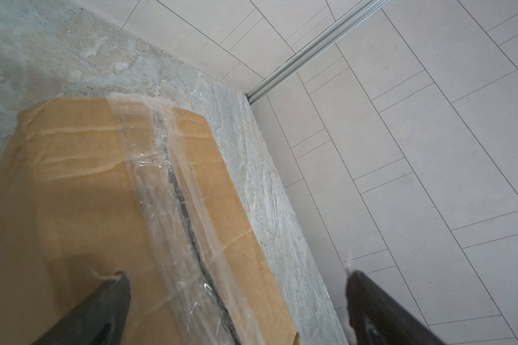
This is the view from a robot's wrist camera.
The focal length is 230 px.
Query: Please find the distance between the small brown cardboard express box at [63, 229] and the gripper's fingertips.
Result: The Euclidean distance from the gripper fingertips to the small brown cardboard express box is 8.1 centimeters.
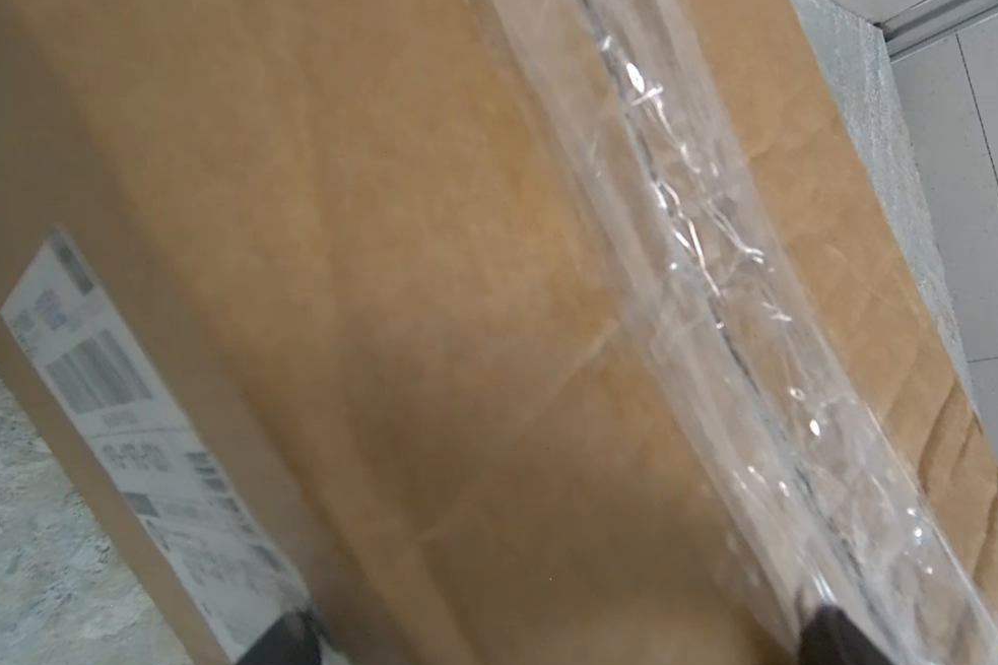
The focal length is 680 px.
Query: Please find the distance between the cardboard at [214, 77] and the gripper's fingertips.
Result: The Euclidean distance from the gripper fingertips to the cardboard is 8.0 centimeters.
